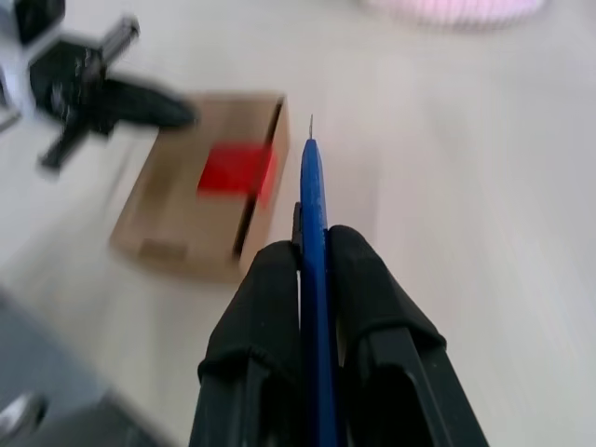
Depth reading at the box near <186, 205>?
From the viewpoint of this photo, the box near <186, 205> is 26.8 cm away.
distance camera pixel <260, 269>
In camera coordinates, pixel <260, 269> has a depth of 7.6 cm.
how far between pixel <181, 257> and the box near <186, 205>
The distance from pixel <181, 257> to the box near <186, 205> is 4.0 cm.
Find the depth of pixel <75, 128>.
Seen from the camera, pixel <75, 128> lies at a depth of 24.3 cm.
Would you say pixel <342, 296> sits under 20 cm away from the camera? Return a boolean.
True
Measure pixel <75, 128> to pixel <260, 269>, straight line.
From pixel <75, 128> to pixel <260, 269> it is 22.6 cm.
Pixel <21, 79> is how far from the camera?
The scene depth at pixel <21, 79> is 22.6 cm.
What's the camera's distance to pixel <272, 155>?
Pixel <272, 155> sits 28.4 cm from the camera.
